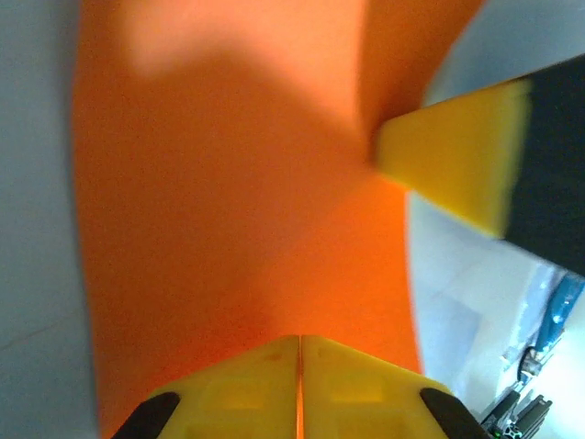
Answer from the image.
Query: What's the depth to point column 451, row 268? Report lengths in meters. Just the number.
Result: 0.178
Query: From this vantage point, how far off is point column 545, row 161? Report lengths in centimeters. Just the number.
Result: 7.7
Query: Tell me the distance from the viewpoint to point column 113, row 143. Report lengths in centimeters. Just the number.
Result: 6.2
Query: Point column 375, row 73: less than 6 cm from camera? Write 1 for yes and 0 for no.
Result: 0
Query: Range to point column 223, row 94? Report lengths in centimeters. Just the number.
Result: 7.2
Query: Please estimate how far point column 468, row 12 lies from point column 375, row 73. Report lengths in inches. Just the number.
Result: 1.8
